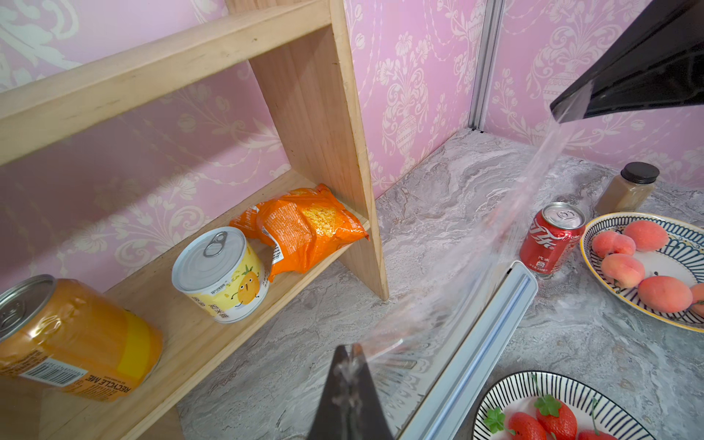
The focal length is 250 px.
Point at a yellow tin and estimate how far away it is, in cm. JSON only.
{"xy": [219, 274], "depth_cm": 23.3}
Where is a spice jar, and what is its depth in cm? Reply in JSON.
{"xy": [628, 188], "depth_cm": 43.6}
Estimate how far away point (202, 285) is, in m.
0.226
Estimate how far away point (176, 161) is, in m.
0.350
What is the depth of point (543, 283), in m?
0.437
